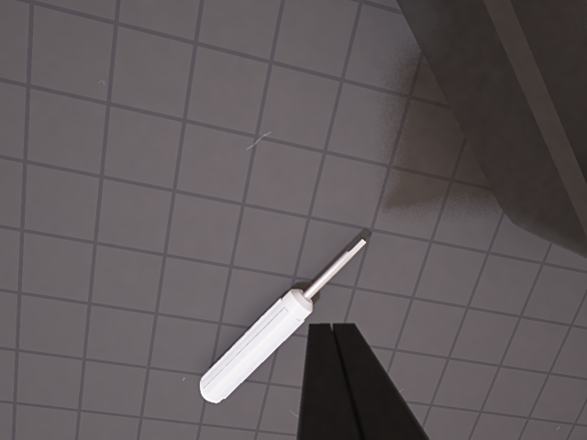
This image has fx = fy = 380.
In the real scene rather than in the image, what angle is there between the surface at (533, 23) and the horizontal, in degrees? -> ~0°
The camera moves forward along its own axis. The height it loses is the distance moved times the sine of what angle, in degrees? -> ~74°
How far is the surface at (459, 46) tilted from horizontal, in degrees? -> ~90°
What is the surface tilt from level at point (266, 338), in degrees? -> ~8°
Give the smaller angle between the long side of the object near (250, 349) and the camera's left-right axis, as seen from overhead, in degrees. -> ~47°
